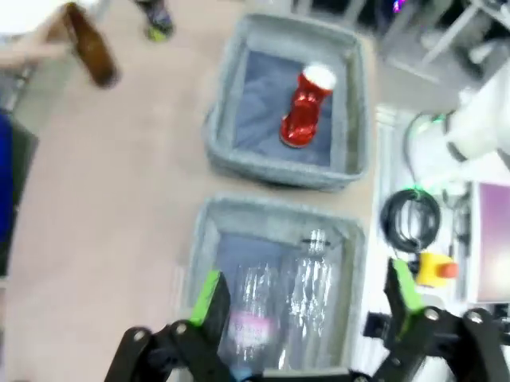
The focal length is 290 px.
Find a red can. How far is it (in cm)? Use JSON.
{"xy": [317, 79], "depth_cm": 36.0}
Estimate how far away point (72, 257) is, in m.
0.374
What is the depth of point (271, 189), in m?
0.442
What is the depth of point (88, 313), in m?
0.359
